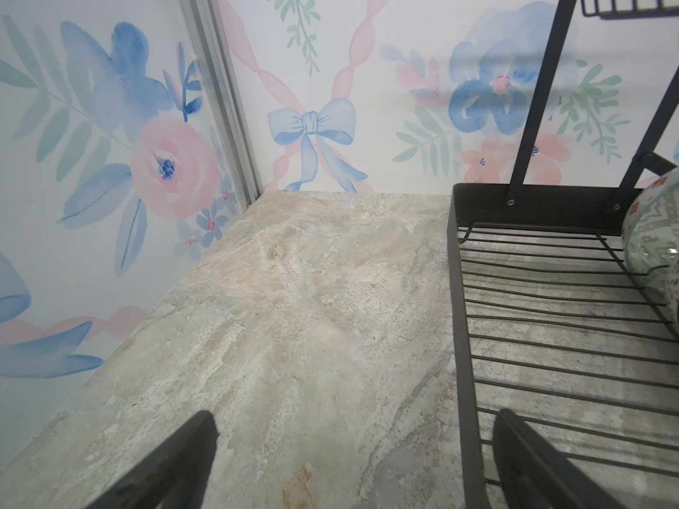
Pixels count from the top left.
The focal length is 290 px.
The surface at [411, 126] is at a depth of 421 millimetres.
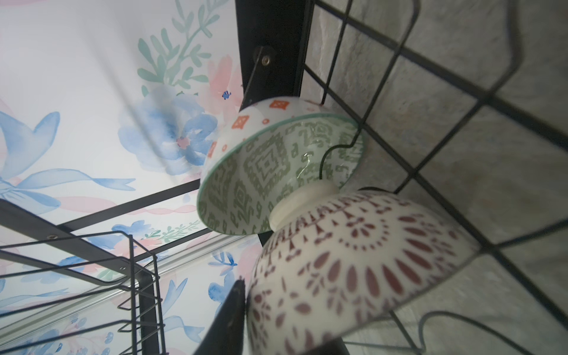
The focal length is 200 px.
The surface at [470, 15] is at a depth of 72 millimetres.
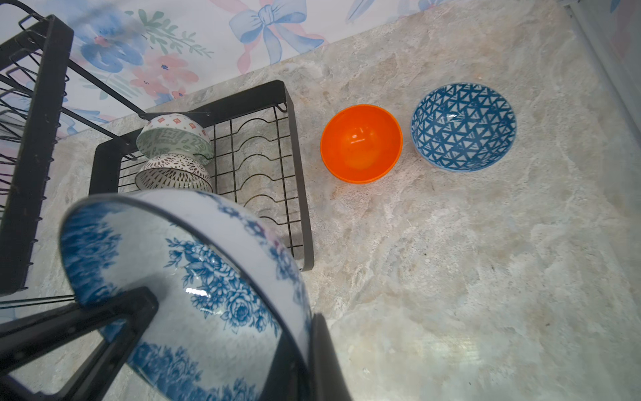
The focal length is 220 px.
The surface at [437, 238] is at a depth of 313 millimetres.
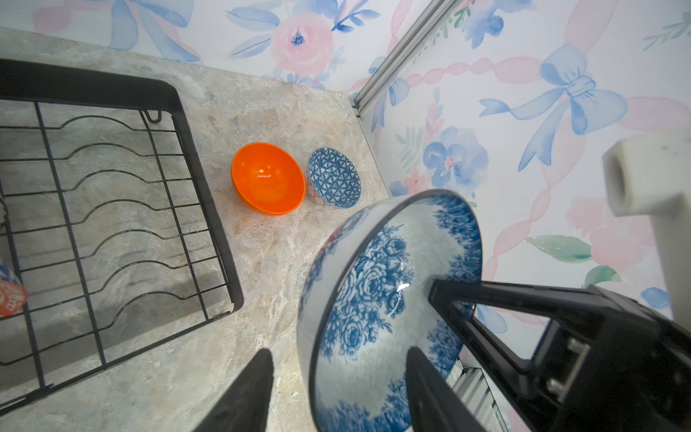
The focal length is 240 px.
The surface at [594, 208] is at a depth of 403 millimetres.
